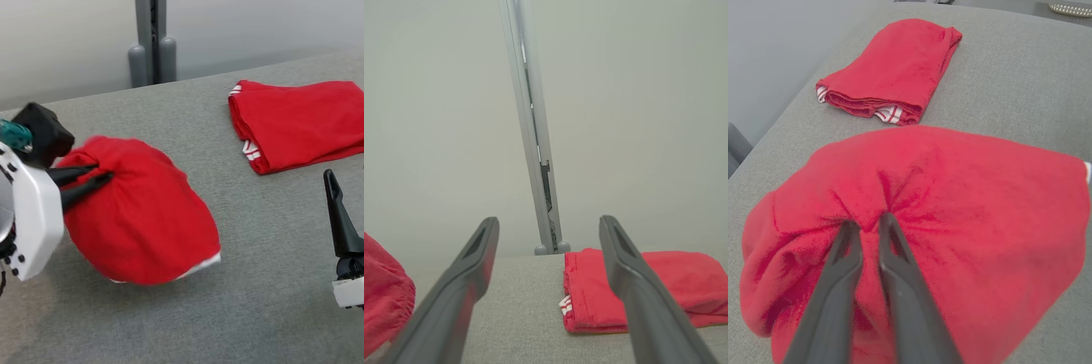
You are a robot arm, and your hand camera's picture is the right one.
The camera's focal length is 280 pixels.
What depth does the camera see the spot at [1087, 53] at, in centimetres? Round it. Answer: 46 centimetres
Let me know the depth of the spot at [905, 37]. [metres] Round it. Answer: 0.46 metres
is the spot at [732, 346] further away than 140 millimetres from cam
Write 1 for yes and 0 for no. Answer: 1
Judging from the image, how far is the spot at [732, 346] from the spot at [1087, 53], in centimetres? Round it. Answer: 62 centimetres
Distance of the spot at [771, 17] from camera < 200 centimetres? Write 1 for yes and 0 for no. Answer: 1
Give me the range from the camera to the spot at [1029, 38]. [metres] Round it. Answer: 0.49 metres
